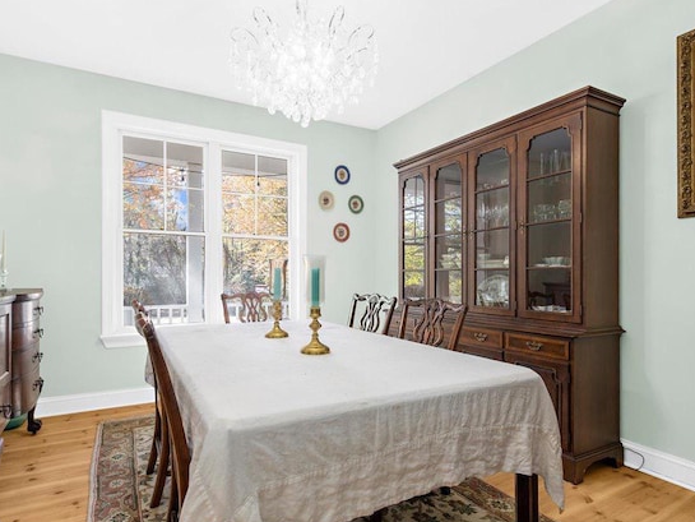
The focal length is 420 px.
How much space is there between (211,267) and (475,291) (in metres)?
2.32

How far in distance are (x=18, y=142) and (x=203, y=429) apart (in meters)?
3.24

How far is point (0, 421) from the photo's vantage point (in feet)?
6.56

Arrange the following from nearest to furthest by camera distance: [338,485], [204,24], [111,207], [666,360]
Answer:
[338,485] → [666,360] → [204,24] → [111,207]

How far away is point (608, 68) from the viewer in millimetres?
2674

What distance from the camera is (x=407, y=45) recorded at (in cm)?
311

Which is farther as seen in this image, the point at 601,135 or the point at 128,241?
the point at 128,241

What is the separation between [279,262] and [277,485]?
11.1 ft

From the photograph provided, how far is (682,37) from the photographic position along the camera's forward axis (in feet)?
7.61

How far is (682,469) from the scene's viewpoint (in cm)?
227

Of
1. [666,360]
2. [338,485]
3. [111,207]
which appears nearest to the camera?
[338,485]

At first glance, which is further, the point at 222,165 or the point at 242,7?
the point at 222,165

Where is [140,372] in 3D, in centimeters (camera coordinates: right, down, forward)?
(-176, 95, 351)

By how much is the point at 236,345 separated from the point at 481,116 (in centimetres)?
276

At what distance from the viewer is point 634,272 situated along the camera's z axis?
2516 mm

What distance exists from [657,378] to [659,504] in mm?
648

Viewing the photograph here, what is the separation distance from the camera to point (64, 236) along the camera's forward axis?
323cm

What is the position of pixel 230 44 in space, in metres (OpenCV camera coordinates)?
(-0.85, -1.55, 3.04)

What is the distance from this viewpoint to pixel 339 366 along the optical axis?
1495mm

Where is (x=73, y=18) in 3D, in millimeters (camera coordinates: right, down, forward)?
(-1765, -1555, 2677)

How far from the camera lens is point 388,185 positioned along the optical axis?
182 inches

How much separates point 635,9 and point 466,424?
8.70ft

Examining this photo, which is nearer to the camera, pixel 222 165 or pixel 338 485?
pixel 338 485
